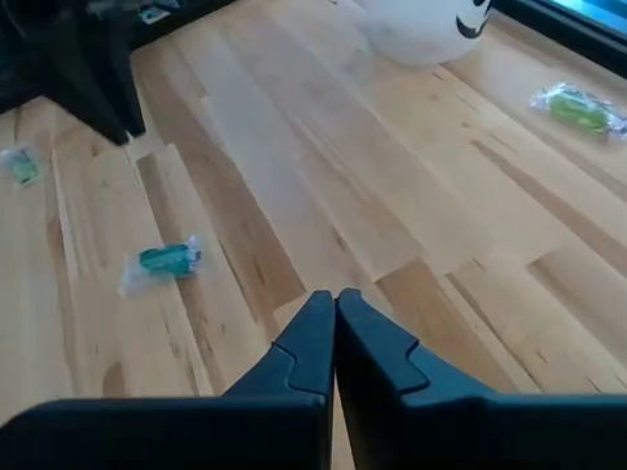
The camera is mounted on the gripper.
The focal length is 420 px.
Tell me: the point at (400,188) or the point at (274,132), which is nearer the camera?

the point at (400,188)

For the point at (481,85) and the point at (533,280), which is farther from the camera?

the point at (481,85)

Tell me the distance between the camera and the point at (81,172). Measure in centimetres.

43.7 centimeters

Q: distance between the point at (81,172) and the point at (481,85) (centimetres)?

40.7 centimeters

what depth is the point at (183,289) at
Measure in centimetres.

33.1 centimeters

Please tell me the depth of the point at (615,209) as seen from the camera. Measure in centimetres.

29.9 centimeters

